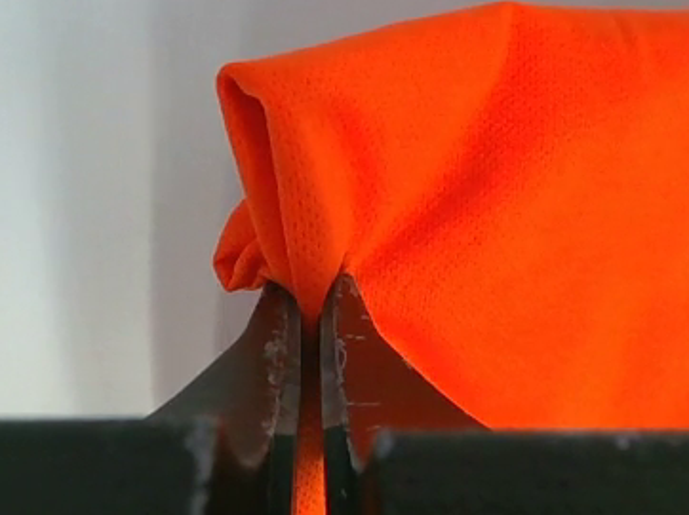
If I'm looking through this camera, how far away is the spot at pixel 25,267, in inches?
Close to 8.4 in.

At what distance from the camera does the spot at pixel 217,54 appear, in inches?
7.8 in.

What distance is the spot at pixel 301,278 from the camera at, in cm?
Depth: 13.0 cm.

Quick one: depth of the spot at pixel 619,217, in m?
Depth: 0.190 m.

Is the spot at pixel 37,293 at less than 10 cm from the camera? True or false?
false

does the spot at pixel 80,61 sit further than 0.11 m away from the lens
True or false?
true

